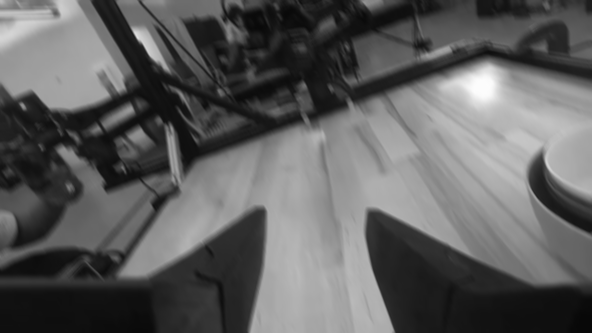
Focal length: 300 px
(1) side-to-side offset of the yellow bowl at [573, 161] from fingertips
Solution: Right by 20.3 cm
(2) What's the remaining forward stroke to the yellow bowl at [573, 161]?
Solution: Approx. 11.9 cm
